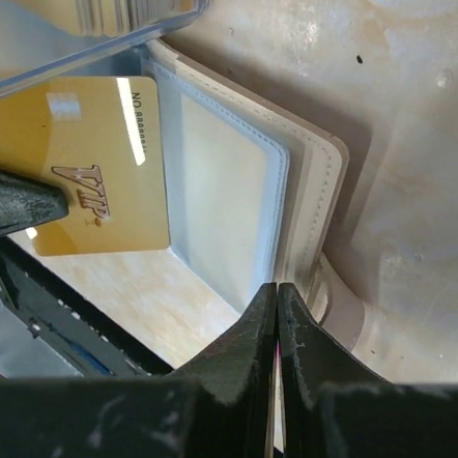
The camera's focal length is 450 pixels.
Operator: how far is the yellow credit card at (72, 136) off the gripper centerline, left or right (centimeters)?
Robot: Left by 6.7 centimeters.
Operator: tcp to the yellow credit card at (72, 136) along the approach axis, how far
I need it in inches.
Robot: About 1.4 inches.
